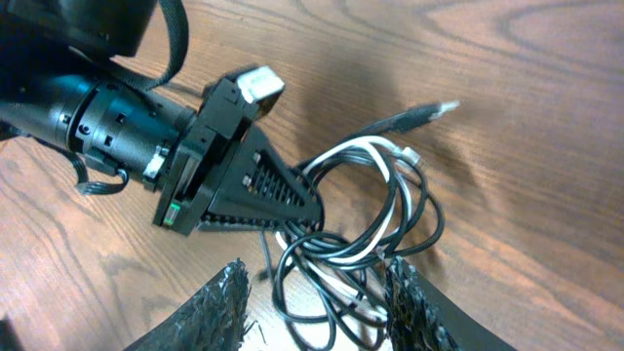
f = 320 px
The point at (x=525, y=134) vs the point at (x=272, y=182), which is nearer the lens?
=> point at (x=272, y=182)
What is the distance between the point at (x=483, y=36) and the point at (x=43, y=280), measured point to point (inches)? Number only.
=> 26.7
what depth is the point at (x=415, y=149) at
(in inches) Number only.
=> 12.5
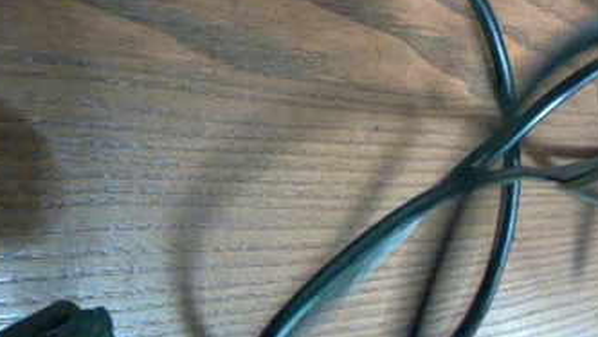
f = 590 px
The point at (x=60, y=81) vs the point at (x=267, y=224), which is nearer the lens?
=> point at (x=60, y=81)
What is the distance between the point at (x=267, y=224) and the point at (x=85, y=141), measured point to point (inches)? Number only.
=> 1.9
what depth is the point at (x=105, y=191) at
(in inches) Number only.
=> 5.0
